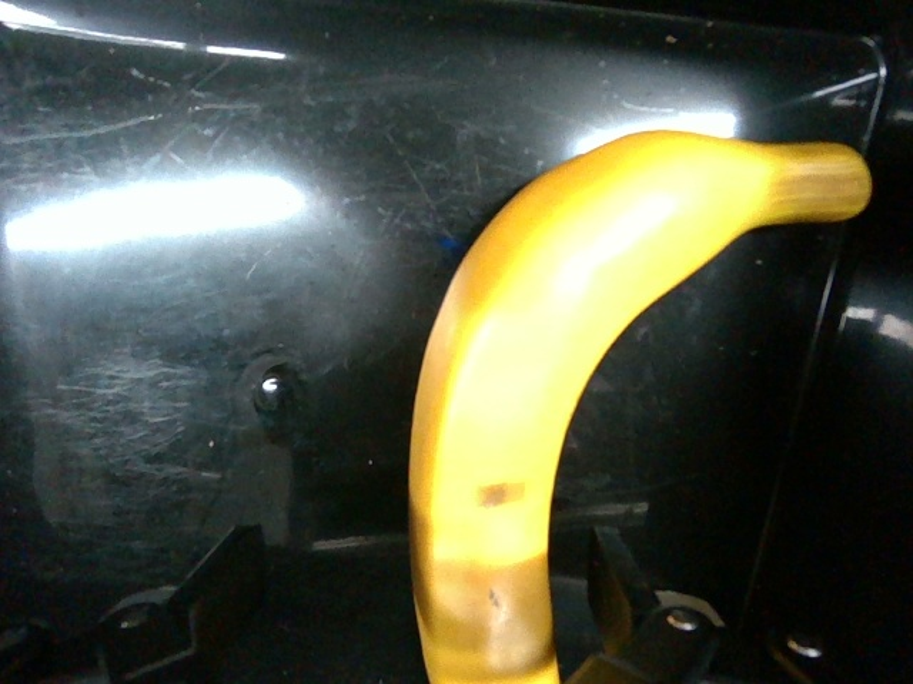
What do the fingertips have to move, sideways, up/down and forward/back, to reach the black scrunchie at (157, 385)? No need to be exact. Not in frame
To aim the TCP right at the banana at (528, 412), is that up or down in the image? Up
